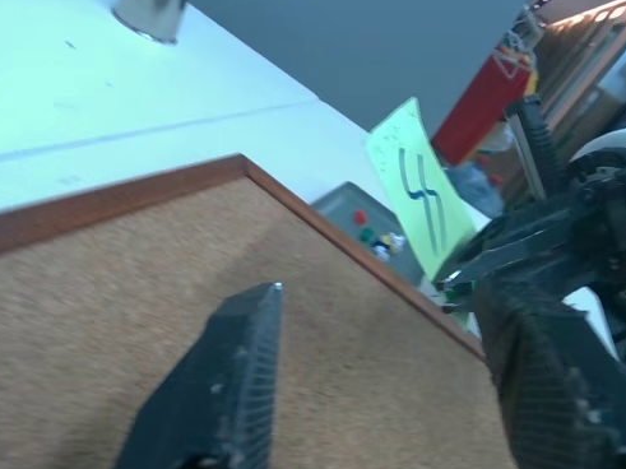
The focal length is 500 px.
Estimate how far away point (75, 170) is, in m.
0.231
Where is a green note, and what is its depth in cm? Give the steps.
Pixel: (434, 218)
Edge pixels: (388, 117), (450, 254)
Span in the image = √((450 - 388)² + (254 - 117)²) = 150 px
True span ≈ 5.6 cm
Distance = focal length · true span / span in the image = 500 · 5.6 / 150 = 18.7 cm
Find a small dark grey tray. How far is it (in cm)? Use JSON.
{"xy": [341, 203], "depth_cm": 38.1}
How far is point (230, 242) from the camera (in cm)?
24.9
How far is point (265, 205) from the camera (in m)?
0.298
